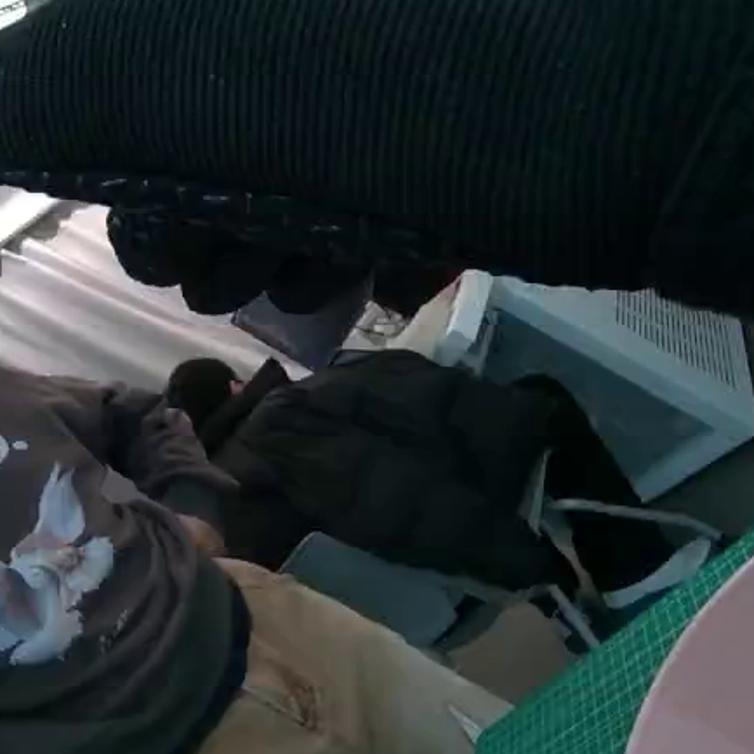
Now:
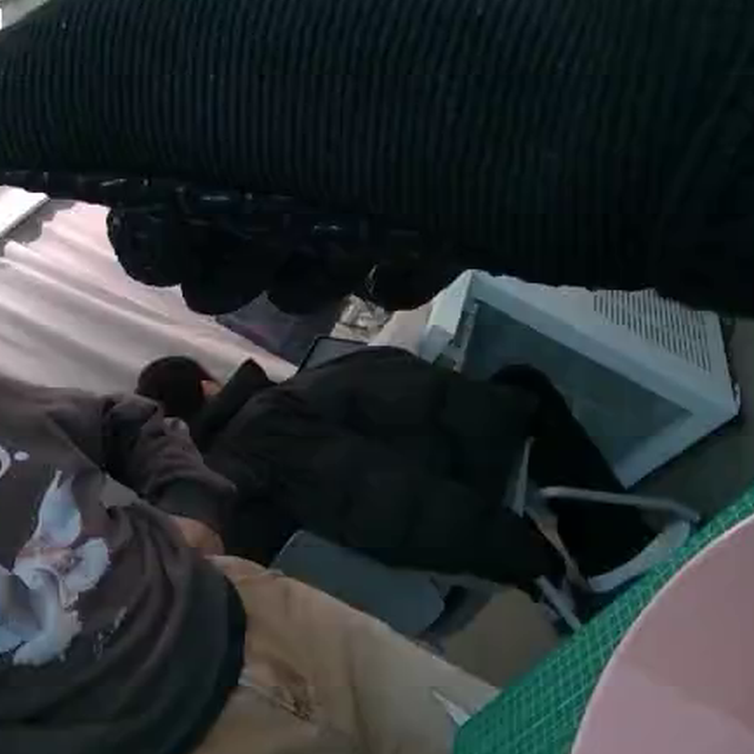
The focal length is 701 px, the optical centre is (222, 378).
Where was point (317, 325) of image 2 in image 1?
[331, 330]
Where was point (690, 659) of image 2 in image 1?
out of view
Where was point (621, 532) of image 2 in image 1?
[638, 547]
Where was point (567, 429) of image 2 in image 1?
[585, 442]
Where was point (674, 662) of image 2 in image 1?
[737, 665]
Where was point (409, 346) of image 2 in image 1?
[425, 351]
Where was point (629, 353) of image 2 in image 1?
[651, 366]
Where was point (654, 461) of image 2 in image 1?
[673, 477]
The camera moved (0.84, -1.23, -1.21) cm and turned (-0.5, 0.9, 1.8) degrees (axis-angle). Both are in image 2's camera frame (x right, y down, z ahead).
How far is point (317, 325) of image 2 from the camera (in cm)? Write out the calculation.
Same point in image 1: (331, 330)
Lens distortion: small
Without the rotation = (331, 330) rotated by (0.5, -0.9, -1.8) degrees = (318, 321)
Disparity in y = 321 - 325 = -4 px, too small to triangulate
Estimated depth: about 209.6 cm
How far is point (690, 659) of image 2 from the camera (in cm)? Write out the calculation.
Same point in image 1: out of view, so can't triangulate
Estimated depth: about 23.0 cm
